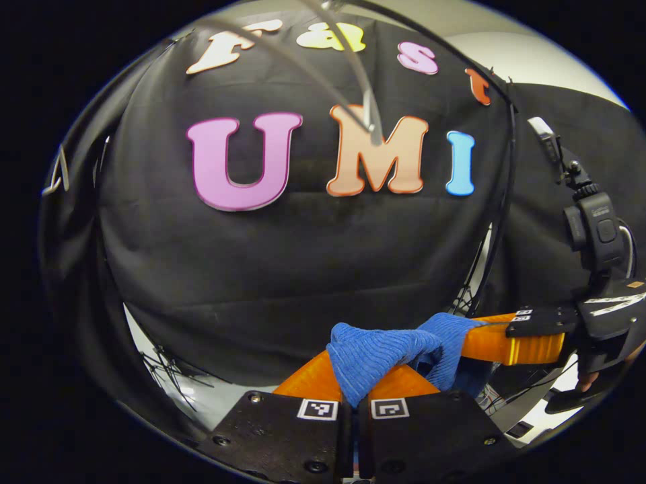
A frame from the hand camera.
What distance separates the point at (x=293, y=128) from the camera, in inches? about 19.0 inches
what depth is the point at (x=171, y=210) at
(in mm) about 475 millimetres
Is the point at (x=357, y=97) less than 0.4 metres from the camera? no
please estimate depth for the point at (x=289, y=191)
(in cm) about 54.2 centimetres
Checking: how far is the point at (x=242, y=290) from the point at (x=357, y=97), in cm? about 70.5 centimetres
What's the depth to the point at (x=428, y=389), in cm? about 7.1 centimetres
